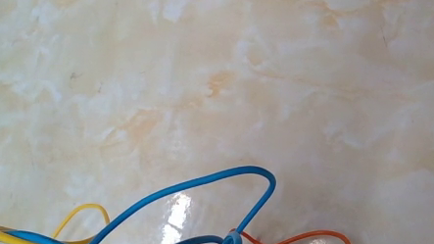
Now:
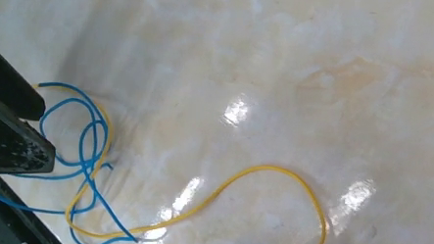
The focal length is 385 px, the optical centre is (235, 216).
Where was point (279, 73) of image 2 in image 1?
[85, 142]
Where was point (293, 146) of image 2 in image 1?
[110, 198]
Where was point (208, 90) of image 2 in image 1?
[33, 175]
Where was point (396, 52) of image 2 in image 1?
[166, 95]
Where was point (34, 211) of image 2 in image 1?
out of view
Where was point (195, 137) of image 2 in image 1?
[31, 219]
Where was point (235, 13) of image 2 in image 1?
[42, 106]
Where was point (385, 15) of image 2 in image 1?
[151, 71]
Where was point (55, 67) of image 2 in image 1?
out of view
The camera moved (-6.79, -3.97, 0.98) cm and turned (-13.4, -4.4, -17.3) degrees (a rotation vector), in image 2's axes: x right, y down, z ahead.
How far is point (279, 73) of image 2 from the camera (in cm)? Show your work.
Same point in image 1: (85, 142)
Lens distortion: small
With the camera's turn undone = (85, 142) rotated by (13.4, 4.4, 17.3) degrees = (150, 6)
Disparity in x = 150 - 279 = -129 px
Pixels from centre = 150 - 235 = -85 px
Depth = (focal length * move right - pixels from centre * move ahead) / disparity = (385 * (-6.79) - (-85) * 0.98) / (-129) = (-2614.15 - (-83.3)) / (-129) = -2530.85 / (-129) = 19.6 cm
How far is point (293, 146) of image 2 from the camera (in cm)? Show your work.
Same point in image 1: (110, 198)
Lens distortion: small
With the camera's turn undone = (110, 198) rotated by (13.4, 4.4, 17.3) degrees = (161, 74)
Disparity in x = 161 - 293 = -132 px
Pixels from centre = 161 - 235 = -74 px
Depth = (focal length * move right - pixels from centre * move ahead) / disparity = (385 * (-6.79) - (-74) * 0.98) / (-132) = (-2614.15 - (-72.52)) / (-132) = -2541.63 / (-132) = 19.3 cm
